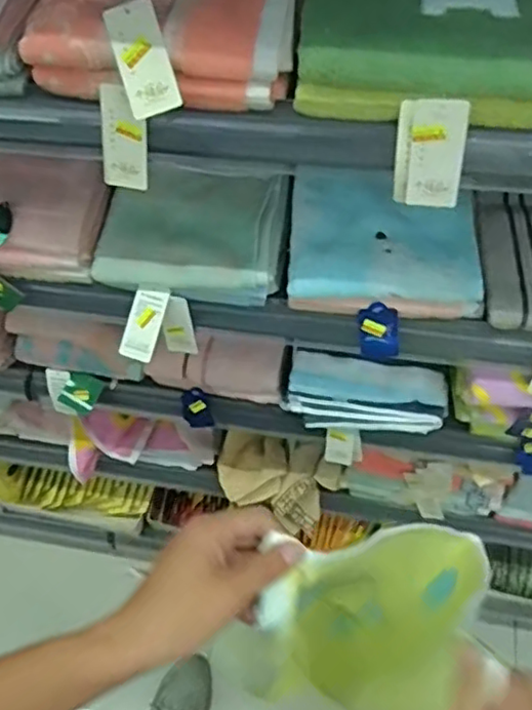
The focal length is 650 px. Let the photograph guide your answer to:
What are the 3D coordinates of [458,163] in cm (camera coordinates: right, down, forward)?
(13.3, -13.2, 44.3)

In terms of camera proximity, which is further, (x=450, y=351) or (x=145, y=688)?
(x=145, y=688)

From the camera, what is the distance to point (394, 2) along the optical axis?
1.433ft

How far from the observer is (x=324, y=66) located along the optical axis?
0.41 meters

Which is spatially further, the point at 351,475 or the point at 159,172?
the point at 351,475

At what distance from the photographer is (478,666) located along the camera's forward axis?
40.2cm

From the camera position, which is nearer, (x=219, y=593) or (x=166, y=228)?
(x=219, y=593)

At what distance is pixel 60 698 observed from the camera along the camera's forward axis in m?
0.40

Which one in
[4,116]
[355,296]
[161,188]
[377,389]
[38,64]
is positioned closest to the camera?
[38,64]

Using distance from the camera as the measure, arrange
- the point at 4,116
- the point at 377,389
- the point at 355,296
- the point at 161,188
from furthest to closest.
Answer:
the point at 377,389 → the point at 161,188 → the point at 355,296 → the point at 4,116

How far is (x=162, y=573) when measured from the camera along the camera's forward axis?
0.42m

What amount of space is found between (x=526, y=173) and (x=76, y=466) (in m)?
0.95

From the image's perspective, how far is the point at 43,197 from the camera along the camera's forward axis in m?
0.68

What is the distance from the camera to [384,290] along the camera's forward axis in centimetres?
63.3

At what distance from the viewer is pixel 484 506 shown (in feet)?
3.49

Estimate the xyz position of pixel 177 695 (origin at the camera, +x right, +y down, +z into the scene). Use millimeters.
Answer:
(-181, 689, 1377)

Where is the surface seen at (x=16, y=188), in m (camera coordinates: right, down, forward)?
(-0.272, -0.182, 0.691)

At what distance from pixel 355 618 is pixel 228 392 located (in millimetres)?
312

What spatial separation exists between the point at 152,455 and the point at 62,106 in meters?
0.77

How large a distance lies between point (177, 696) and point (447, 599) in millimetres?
850

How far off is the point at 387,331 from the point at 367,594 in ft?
1.05

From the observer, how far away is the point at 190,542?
425 mm

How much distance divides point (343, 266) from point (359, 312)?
49mm
